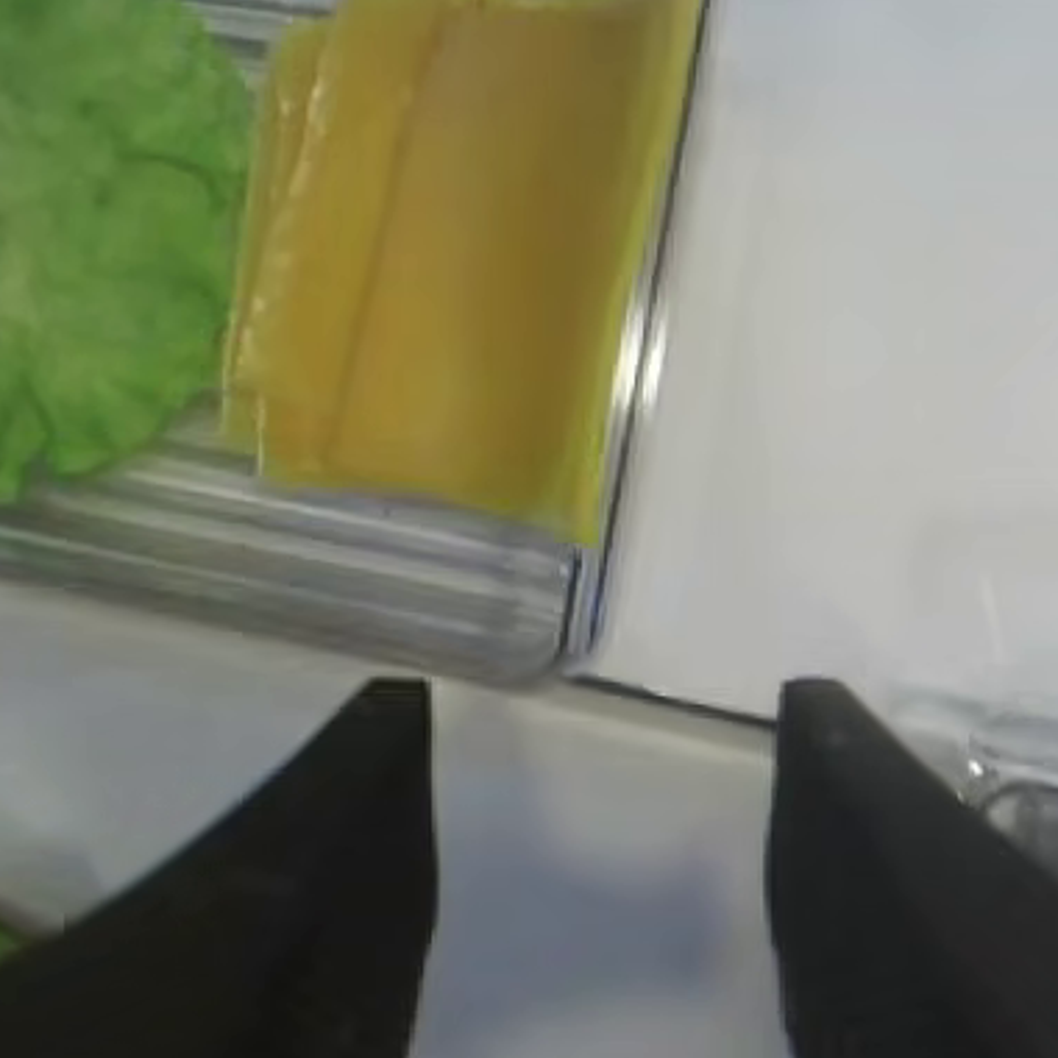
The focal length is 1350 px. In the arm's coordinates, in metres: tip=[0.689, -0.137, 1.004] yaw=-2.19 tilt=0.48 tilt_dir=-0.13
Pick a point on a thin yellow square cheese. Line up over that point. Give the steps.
Thin yellow square cheese: at (446, 238)
Going straight down, the gripper lands at: (785, 693)
Gap right in the image ~ -0.060 m
Gap up in the image ~ 0.087 m
Image right, in the arm's axes = (cos(yaw), sin(yaw)) = (cos(-2.19), sin(-2.19)) = (-0.580, -0.814)
Image up, in the arm's axes = (-sin(yaw), cos(yaw)) = (0.814, -0.580)
Move = gap right * image right + gap up * image up = -0.060 * (-0.580, -0.814) + 0.087 * (0.814, -0.580) = (0.106, -0.002) m
Target = tip + move = (0.689, -0.137) + (0.106, -0.002) = (0.795, -0.139) m
Length of the move = sqrt(0.106**2 + (-0.002)**2) = 0.106 m
Lined up before moving (within 0.02 m)? 0.106 >= 0.02, so no
